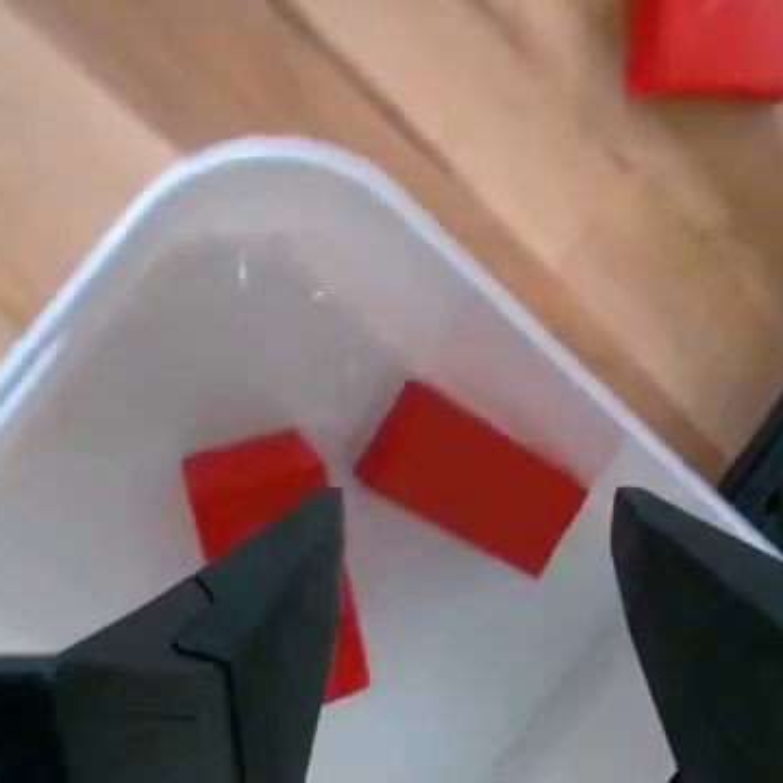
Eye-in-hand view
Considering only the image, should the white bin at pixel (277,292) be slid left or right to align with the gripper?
right
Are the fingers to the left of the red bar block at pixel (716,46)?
yes
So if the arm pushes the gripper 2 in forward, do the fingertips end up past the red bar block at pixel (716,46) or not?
no
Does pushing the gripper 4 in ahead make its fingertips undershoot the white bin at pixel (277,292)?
no
